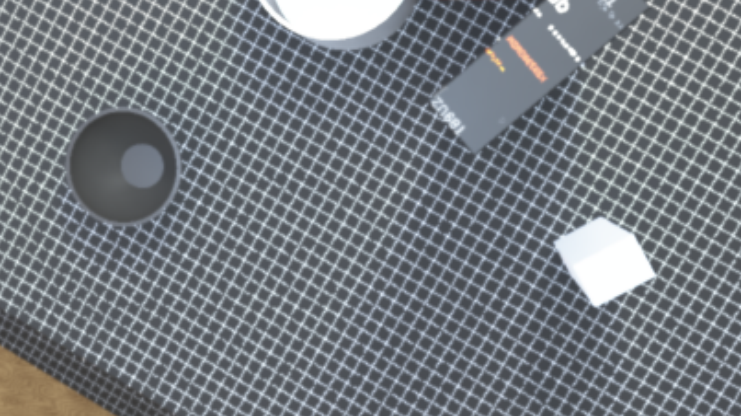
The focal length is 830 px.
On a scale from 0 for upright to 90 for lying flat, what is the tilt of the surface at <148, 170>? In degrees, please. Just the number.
90
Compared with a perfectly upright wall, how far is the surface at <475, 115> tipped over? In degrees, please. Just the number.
90
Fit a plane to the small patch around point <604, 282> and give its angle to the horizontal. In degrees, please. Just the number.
0
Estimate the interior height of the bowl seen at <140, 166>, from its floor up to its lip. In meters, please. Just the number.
0.033
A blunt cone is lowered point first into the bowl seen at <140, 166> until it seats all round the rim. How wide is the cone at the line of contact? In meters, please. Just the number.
0.077
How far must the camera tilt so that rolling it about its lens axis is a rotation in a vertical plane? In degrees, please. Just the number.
82
